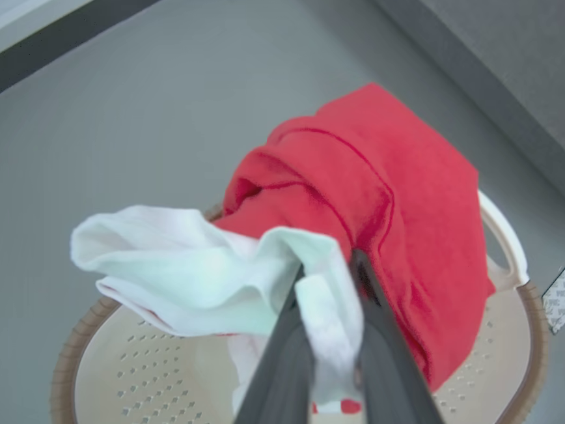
1. How far from the camera would you say pixel (108, 370) is?
The camera is 0.220 m from pixel (108, 370).
2. From where this photo was taken, how far away is the basket located at (160, 388)?
I'd estimate 0.258 m.
3. I want to know how far pixel (512, 32) is from pixel (227, 12).
Just about 0.383 m.
